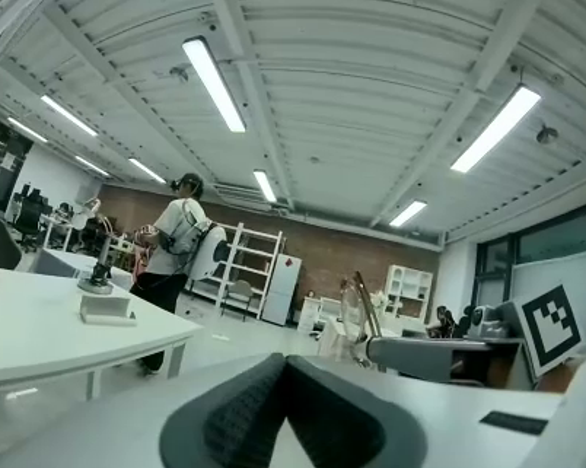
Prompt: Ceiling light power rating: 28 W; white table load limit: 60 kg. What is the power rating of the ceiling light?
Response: 28 W

Prompt: Report the depth value at the spot seen at column 133, row 315. Answer in m. Leave out the unit.
Response: 0.57

Prompt: With pixel column 112, row 330 as zero, what's the depth of pixel column 193, row 168 in m? Leave out the unit.
Response: 3.77

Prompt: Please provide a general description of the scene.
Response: The photo shows a spacious indoor workspace with white tables, shelving and various pieces of equipment. A person in a light top and dark trousers stands on the left, and long ceiling lights illuminate the room. The dark jaws of a gripper are visible at the bottom edge.

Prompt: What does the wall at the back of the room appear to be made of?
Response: The back wall appears to be made of brick.

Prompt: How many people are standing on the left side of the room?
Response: There is one person standing on the left side of the room.

